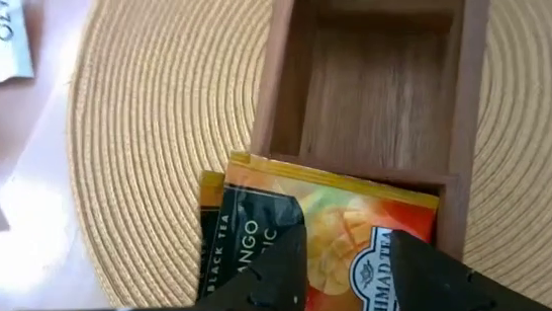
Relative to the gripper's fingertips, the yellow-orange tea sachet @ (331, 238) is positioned 0.3 inches to the left, 0.1 inches up and 0.1 inches back.
